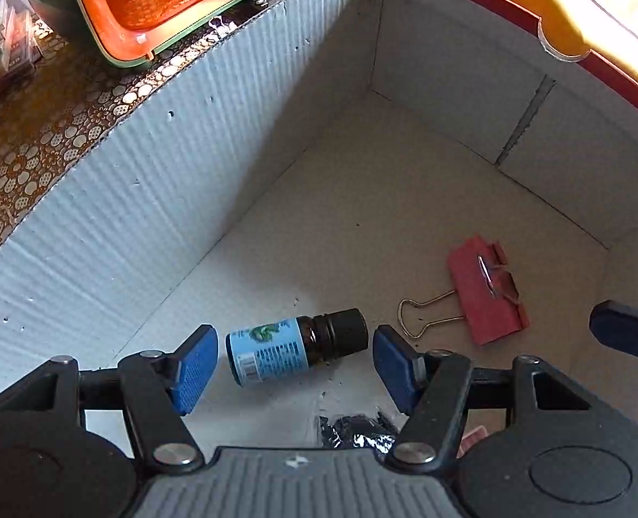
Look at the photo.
Input: How far away does the point at (120, 58) sit from the point where this was shot? No need to be exact.
Output: approx. 231 mm
Input: Quick one: depth of the point at (300, 473)? No need to be exact.
Output: approx. 58 mm
Input: camera to the point at (469, 170) distance pls
No need to be exact.
Output: approx. 237 mm
Input: Where along the depth axis is the point at (298, 326), counting from the camera? No need to be exact.
Output: approx. 169 mm
Input: camera to the point at (64, 369) distance pls
No need to be exact.
Output: approx. 82 mm
Input: From where this photo was taken, how far away is the point at (339, 154)? No need to be exact.
Output: approx. 236 mm
Input: In this image, is the point at (190, 133) over 200 mm away from the camera? Yes or no?
Output: no
